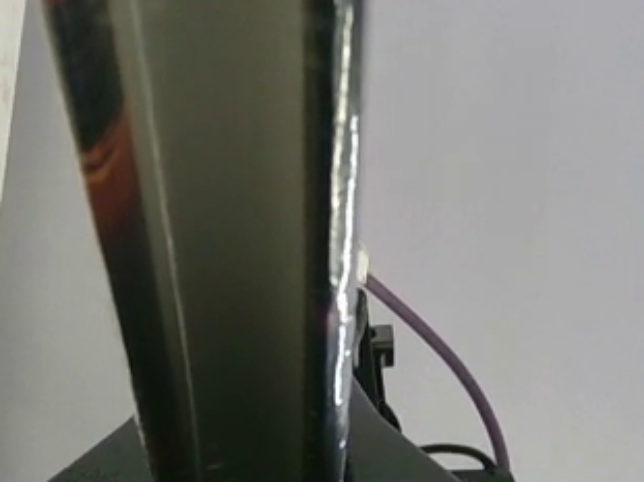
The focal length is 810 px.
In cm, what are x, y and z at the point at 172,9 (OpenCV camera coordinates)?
(-0.9, -1.4, 4.9)

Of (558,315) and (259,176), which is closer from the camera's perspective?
(259,176)

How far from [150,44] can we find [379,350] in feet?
0.912

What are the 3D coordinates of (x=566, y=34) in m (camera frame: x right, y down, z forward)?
(0.241, -0.205, 0.830)

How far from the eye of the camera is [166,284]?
61 millimetres

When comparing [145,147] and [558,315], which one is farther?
[558,315]

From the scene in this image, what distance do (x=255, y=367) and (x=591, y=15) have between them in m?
0.843

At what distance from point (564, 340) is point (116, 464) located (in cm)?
78.8

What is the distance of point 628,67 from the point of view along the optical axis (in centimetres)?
83.2

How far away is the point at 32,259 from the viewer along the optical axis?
0.773 metres

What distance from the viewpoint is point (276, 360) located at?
0.067 metres

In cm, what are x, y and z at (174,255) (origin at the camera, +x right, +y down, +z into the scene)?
(-1.1, 0.1, 6.0)

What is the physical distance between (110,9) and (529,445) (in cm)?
83.9

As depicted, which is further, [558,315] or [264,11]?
[558,315]

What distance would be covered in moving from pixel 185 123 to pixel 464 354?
792 millimetres

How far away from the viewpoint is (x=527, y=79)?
0.828 meters

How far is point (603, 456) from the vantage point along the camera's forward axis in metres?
0.835

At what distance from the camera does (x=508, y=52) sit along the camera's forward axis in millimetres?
827

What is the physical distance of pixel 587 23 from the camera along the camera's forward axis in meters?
0.830

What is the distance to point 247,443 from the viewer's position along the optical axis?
0.072m

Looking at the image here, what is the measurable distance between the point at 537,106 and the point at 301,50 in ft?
2.672
